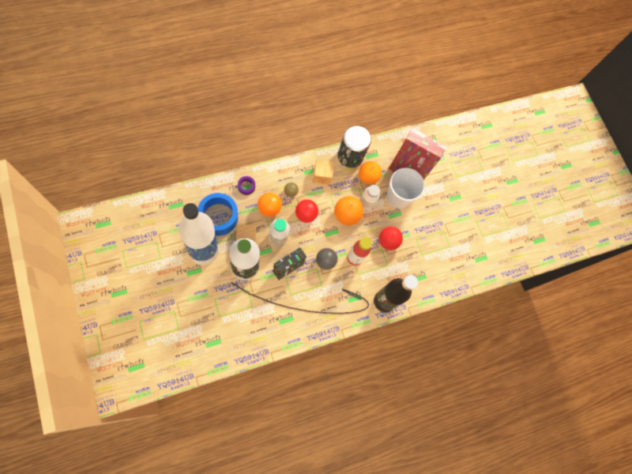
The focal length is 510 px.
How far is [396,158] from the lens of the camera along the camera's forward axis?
1380mm

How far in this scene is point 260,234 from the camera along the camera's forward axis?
1348mm

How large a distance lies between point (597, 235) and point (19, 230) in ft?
4.78

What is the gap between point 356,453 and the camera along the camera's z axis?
1.97 metres

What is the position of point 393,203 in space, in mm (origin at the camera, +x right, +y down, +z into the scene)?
(210, -91, 1386)

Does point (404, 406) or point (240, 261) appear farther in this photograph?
point (404, 406)

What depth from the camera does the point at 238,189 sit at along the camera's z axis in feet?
4.47

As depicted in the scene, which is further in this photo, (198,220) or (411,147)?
(411,147)

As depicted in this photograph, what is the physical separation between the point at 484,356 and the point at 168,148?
5.310 ft

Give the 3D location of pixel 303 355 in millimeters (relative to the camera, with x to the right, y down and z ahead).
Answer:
(-49, 475, 2055)

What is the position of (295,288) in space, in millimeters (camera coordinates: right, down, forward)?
(-52, 132, 1315)

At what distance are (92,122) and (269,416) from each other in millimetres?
1461

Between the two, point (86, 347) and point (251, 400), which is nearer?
point (86, 347)

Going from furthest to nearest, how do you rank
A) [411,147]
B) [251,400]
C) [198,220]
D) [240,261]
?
[251,400], [411,147], [240,261], [198,220]

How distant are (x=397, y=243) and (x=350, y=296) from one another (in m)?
0.18

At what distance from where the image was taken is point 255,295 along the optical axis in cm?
129.4

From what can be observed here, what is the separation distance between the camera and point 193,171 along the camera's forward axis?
223.5 cm

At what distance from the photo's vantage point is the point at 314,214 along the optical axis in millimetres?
1331

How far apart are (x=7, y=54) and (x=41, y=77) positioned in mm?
189

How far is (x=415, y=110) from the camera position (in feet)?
8.07

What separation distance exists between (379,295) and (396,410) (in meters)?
0.95

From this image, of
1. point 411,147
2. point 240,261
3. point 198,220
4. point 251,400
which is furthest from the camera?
point 251,400

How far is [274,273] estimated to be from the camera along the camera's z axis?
1.31 meters
